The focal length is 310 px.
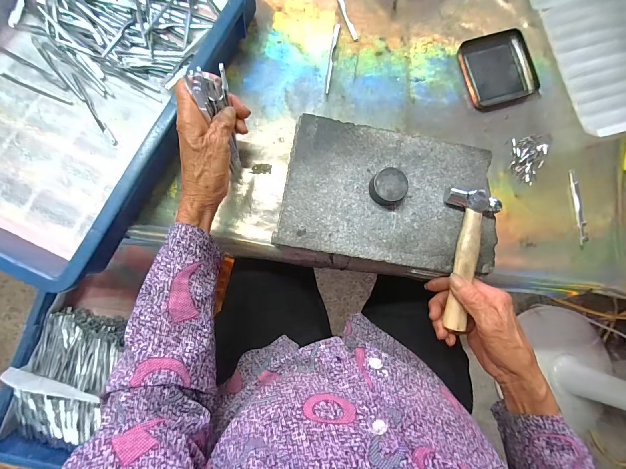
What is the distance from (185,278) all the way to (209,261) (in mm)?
34

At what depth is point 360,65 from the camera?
0.437m

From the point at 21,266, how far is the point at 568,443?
0.527 metres

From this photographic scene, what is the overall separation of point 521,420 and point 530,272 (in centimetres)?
19.9

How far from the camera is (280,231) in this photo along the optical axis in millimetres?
334

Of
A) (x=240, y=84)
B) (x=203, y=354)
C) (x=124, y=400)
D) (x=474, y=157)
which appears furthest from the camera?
(x=240, y=84)

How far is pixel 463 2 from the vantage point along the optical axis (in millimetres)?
474

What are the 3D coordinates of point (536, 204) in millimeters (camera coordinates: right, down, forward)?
(311, -42, 432)

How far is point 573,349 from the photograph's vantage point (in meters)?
0.938

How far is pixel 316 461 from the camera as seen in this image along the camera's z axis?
7.96 inches

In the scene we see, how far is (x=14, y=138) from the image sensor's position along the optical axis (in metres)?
0.368

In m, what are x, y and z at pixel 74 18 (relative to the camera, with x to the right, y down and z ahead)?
(-0.302, -0.274, 0.392)

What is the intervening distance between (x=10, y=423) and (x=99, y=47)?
0.655 meters

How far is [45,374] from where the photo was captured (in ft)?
1.863

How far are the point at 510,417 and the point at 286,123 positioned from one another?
16.60 inches

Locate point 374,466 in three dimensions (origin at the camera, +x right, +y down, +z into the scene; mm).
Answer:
(40, 150, 200)

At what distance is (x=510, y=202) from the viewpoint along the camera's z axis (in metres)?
0.427

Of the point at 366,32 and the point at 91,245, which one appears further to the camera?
the point at 366,32

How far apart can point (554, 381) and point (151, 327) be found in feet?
3.673

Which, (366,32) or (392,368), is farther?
(366,32)

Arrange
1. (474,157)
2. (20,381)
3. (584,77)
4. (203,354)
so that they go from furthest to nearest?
(20,381), (584,77), (474,157), (203,354)

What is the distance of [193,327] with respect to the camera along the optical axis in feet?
0.902

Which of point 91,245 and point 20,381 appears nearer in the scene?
point 91,245
